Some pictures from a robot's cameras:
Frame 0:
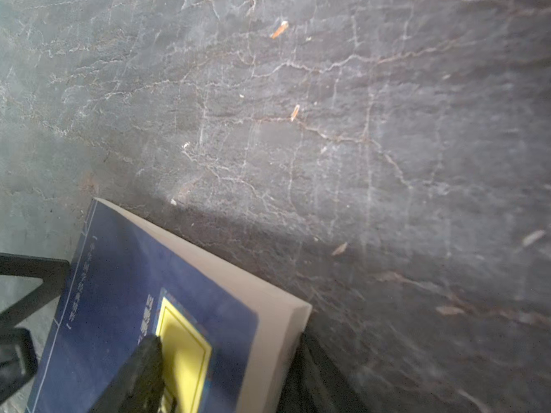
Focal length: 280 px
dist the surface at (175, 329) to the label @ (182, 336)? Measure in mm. about 4 millimeters
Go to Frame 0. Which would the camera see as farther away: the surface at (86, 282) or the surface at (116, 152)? the surface at (116, 152)
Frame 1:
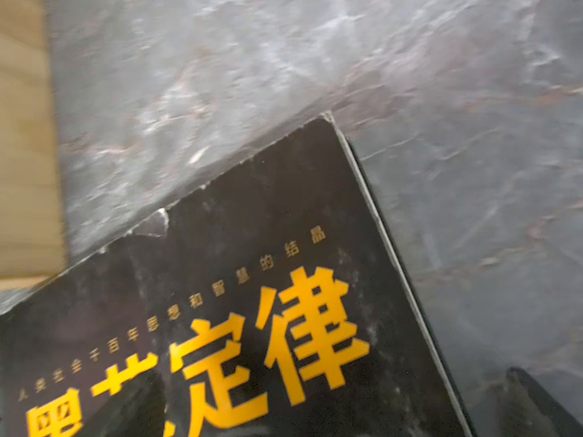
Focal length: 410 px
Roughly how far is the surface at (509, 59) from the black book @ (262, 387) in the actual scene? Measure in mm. about 103 millimeters
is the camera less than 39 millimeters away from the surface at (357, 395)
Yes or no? no
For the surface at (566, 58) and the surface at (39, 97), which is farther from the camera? the surface at (39, 97)
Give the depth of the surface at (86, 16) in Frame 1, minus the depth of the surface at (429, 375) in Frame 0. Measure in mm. 84 millimeters
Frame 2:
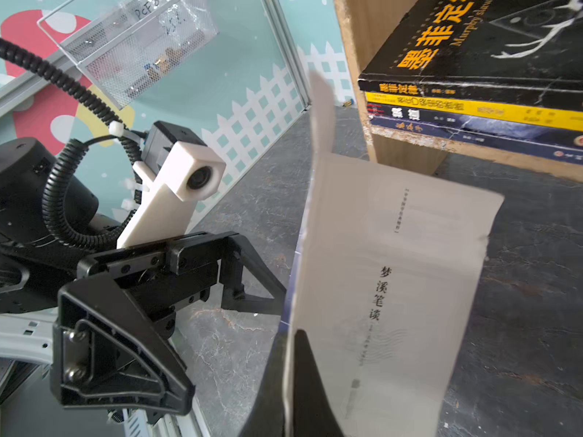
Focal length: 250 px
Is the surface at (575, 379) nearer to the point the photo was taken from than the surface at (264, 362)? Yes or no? yes
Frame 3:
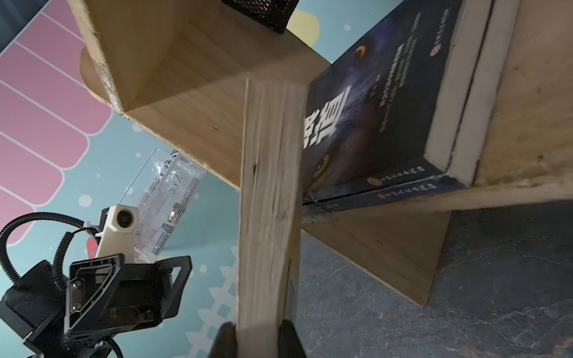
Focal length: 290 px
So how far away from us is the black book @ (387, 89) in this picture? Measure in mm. about 186 millimeters
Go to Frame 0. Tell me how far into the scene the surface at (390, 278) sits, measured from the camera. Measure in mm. about 97 millimeters
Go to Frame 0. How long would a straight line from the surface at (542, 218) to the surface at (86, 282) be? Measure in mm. about 178 millimeters
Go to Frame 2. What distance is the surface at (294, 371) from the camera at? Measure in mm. about 75 millimeters
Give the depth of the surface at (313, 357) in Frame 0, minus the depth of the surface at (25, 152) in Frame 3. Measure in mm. -578 millimeters
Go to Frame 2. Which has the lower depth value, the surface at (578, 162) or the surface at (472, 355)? the surface at (578, 162)
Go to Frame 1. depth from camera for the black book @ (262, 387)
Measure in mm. about 105 millimeters
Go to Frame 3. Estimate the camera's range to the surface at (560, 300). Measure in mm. about 275 millimeters
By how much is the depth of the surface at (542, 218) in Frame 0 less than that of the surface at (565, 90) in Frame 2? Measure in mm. 55 millimeters
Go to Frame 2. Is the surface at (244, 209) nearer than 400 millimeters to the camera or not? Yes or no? no
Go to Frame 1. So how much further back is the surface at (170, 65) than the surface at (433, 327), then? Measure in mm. about 46 millimeters
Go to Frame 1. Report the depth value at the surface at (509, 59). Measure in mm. about 101 millimeters
